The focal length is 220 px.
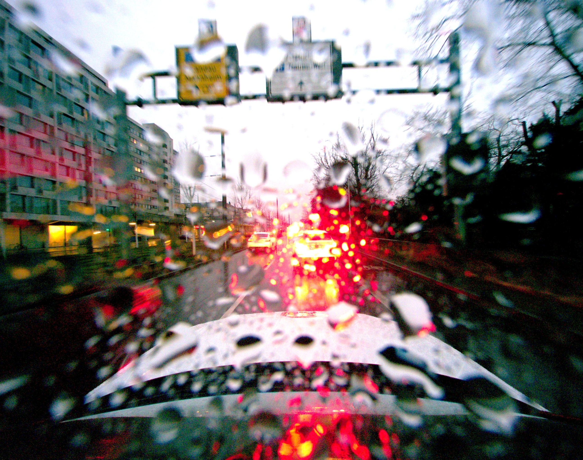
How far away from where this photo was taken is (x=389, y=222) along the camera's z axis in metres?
20.9

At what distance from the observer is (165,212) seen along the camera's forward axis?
246ft

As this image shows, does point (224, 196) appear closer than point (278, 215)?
Yes

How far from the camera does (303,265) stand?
8.15 metres

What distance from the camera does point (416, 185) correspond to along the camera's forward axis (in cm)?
1520

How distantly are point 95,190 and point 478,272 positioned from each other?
179 feet

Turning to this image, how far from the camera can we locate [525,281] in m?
4.49

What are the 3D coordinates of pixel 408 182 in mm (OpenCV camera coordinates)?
(7169, -2933, 13850)

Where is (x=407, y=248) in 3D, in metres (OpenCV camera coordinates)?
(4.84, 0.83, 9.41)

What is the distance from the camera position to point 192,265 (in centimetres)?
898

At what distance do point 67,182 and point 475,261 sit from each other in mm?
52152

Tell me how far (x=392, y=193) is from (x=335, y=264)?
11.3 m

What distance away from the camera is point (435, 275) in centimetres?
639

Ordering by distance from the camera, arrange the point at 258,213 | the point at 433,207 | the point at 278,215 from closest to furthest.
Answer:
the point at 433,207
the point at 258,213
the point at 278,215

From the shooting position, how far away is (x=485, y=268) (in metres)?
5.46

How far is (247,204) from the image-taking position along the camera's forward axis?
22580 millimetres

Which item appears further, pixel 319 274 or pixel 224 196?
pixel 224 196

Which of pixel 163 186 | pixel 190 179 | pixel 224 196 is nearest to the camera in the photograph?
pixel 190 179

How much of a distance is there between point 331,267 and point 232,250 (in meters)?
9.06

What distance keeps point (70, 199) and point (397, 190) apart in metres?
48.9

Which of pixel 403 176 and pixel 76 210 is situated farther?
pixel 76 210

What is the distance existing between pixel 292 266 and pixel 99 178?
51135mm

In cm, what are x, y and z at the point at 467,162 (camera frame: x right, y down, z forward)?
(527, -199, 668)
